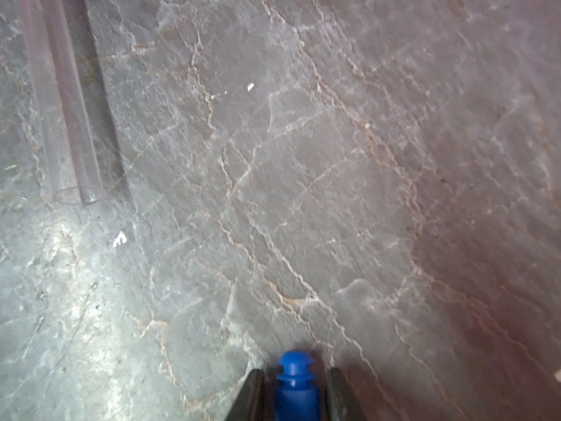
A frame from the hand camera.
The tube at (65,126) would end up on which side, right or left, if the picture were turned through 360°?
Left.
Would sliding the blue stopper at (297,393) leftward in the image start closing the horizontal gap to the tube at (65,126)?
Yes.
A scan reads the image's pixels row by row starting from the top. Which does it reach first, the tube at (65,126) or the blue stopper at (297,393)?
The tube.
